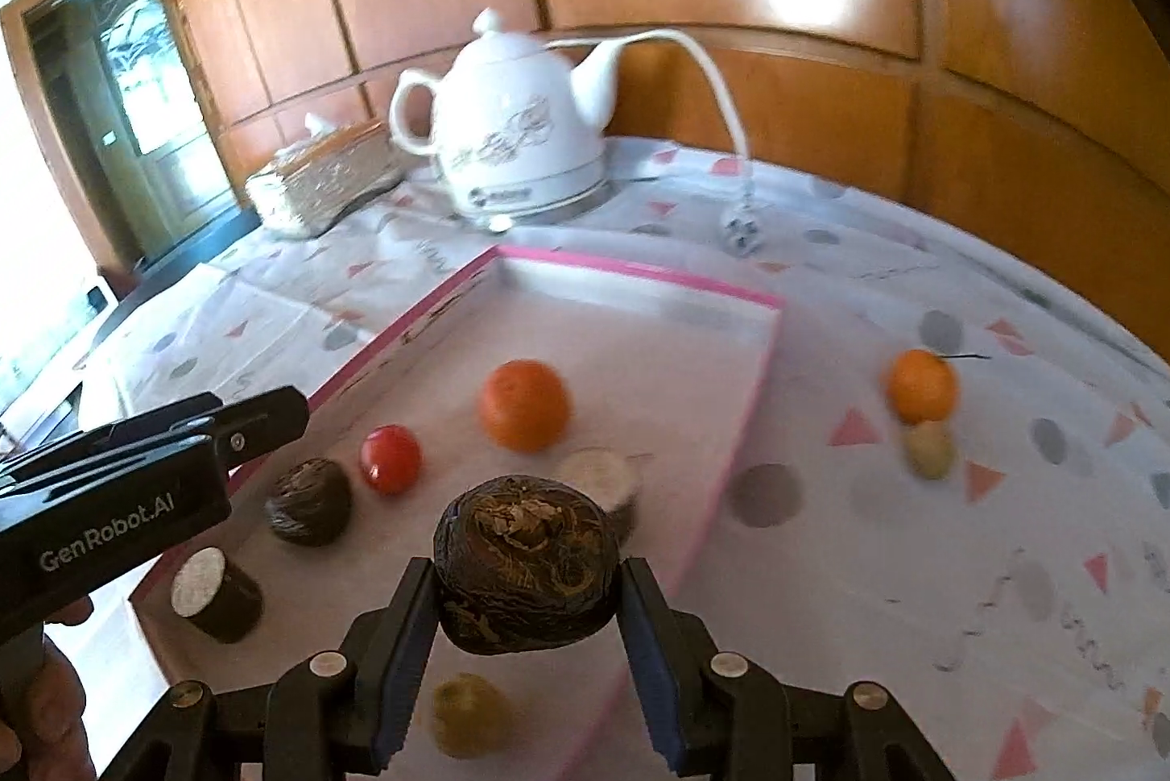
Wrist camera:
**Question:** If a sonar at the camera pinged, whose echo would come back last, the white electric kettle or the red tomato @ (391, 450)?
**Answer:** the white electric kettle

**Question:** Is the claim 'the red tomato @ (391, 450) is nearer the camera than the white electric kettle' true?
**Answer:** yes

